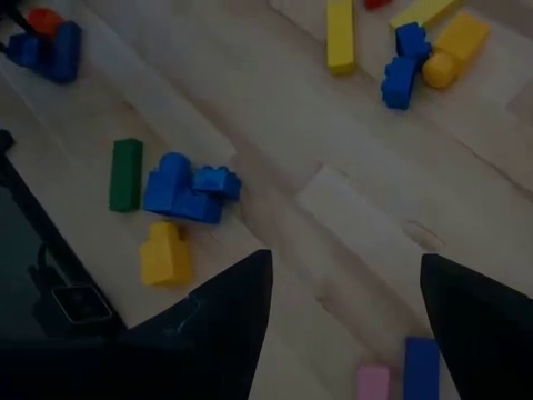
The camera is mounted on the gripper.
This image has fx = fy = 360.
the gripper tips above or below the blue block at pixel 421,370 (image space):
above
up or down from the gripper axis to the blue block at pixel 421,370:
down
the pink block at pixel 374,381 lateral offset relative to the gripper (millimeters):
33 right
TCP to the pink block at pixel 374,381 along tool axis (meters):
0.11
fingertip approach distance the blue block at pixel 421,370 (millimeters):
110
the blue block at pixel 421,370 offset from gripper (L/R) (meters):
0.07 right
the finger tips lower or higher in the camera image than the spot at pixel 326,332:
higher
